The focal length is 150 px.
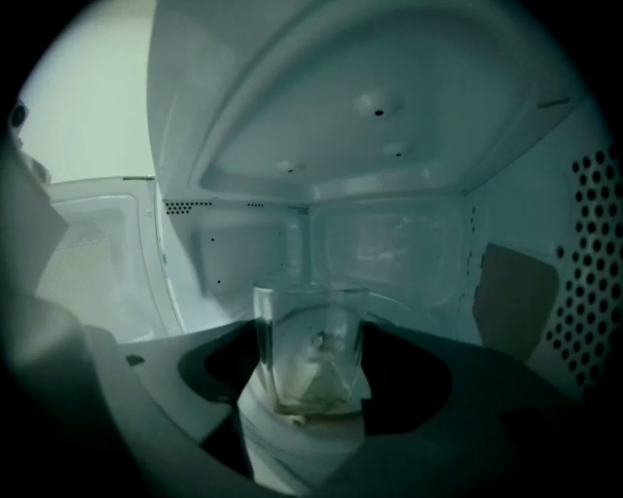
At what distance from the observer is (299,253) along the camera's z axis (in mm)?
317

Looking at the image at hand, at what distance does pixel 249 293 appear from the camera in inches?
9.10

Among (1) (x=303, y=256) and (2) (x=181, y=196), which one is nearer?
(2) (x=181, y=196)

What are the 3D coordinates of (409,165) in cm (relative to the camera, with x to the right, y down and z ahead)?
(12.1, -10.3, 15.0)

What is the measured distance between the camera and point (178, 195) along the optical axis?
0.132 m

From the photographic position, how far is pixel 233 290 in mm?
209

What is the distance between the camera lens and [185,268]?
14.7cm

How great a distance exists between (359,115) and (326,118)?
23mm

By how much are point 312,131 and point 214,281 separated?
0.699 ft

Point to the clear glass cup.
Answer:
(310, 366)

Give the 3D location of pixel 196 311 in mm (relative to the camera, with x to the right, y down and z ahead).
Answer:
(-156, 85, 159)

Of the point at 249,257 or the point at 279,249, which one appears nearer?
the point at 249,257

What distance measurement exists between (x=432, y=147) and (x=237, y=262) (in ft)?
0.943

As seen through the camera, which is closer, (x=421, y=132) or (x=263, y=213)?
(x=421, y=132)

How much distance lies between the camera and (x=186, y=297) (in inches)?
5.89

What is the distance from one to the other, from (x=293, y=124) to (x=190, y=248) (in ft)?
0.573

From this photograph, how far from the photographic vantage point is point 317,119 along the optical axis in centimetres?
8.2

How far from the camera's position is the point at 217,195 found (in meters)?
0.163
